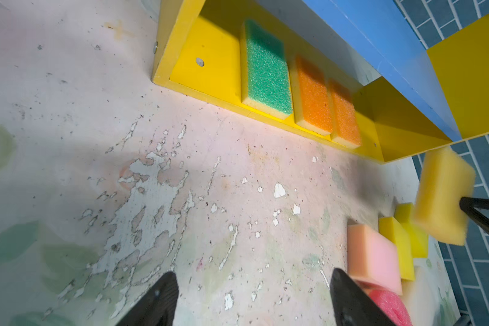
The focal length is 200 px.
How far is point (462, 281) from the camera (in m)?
0.59
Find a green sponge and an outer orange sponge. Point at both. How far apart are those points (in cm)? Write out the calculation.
Green sponge: pixel (264, 68), depth ≈ 25.9 cm
Outer orange sponge: pixel (346, 134), depth ≈ 34.6 cm
Offset across the image ≈ 15.9 cm
Depth offset = 34.6 - 25.9 = 8.7 cm
Total distance = √(offset across the image² + depth offset²) = √(15.9² + 8.7²) = 18.1 cm
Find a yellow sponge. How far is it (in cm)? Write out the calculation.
Pixel: (447, 178)
Edge pixels: (437, 239), (452, 150)
Span in the image = √((452 - 437)² + (239 - 150)²) = 90 px
Actual span ≈ 11.4 cm
Depth = focal length × actual span / span in the image = 200 × 11.4 / 90 = 25.3 cm
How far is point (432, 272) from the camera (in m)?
0.50
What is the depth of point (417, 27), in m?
0.62
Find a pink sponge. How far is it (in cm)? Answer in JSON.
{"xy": [384, 298], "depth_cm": 27.5}
